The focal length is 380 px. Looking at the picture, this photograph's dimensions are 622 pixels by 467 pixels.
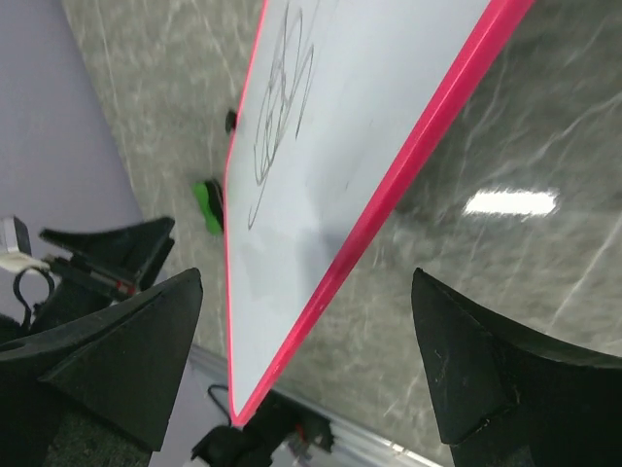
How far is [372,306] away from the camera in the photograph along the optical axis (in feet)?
1.357

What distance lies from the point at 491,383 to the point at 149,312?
0.087 meters

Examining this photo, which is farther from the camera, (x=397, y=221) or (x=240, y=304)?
(x=397, y=221)

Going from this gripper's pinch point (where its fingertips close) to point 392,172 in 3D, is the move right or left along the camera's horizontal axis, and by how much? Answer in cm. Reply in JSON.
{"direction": "right", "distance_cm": 2.6}

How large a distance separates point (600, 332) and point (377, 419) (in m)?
0.300

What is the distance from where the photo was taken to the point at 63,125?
24.45 inches

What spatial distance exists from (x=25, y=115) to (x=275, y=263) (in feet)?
1.992

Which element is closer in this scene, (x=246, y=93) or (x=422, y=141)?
(x=422, y=141)

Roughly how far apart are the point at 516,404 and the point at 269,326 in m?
0.146

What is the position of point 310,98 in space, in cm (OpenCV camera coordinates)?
(-0.4, -6.5, 18.6)

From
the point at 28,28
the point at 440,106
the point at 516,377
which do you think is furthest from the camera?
the point at 28,28

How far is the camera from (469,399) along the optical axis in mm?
92

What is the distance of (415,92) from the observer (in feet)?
0.337

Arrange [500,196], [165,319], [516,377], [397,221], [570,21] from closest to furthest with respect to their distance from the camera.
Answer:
[516,377], [165,319], [570,21], [500,196], [397,221]

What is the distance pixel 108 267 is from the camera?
1.266 ft

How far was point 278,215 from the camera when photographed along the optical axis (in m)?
0.213

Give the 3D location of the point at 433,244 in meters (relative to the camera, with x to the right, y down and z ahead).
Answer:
(0.101, 0.011, 0.335)

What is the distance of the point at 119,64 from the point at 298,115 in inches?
18.82

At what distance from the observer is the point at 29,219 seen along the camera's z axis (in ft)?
1.965

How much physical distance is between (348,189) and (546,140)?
7.40 inches

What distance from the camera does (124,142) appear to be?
0.628m

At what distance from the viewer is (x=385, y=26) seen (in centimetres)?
12.4

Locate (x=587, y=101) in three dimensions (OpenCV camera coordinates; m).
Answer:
(0.163, -0.079, 0.229)

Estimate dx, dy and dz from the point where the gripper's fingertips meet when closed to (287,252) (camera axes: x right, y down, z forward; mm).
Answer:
(-10, -8, 40)

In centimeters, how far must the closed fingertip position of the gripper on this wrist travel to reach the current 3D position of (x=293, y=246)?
3.6

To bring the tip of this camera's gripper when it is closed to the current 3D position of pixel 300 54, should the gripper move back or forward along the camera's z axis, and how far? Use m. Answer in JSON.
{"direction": "forward", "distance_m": 0.060}

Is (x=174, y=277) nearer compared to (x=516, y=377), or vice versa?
(x=516, y=377)
